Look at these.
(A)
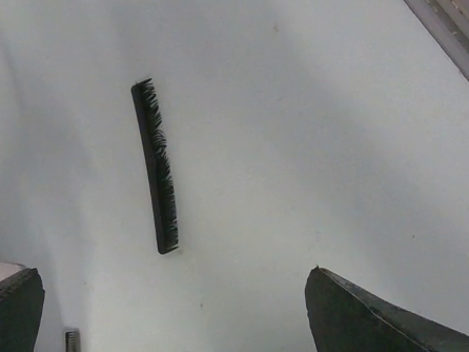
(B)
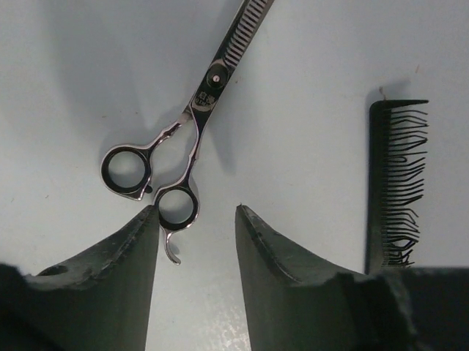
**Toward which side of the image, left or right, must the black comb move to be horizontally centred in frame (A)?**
right

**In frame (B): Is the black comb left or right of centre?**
right

